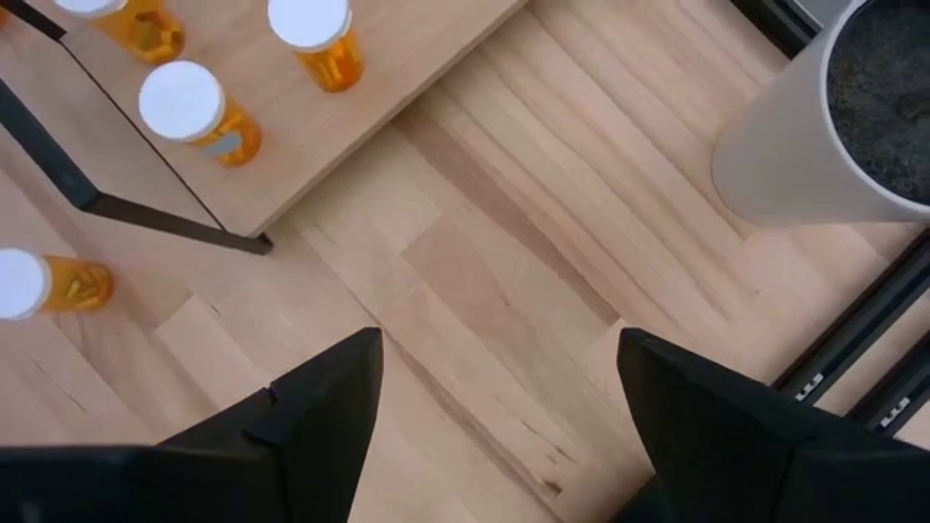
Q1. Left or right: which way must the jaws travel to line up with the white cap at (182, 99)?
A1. Left, no doubt.

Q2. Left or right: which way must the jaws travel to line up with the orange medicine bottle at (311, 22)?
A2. Left, no doubt.

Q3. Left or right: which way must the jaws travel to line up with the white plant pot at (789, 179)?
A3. Right, no doubt.

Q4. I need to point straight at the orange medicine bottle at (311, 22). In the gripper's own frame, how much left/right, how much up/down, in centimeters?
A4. Move the gripper 9.6 centimeters left and 9.0 centimeters up.

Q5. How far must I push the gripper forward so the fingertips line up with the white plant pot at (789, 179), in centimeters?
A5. About 19.0 centimeters, forward only.

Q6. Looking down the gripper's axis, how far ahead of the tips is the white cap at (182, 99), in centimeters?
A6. Around 18.1 centimeters forward.

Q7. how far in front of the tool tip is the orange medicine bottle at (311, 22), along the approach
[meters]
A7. Close to 0.201 meters.

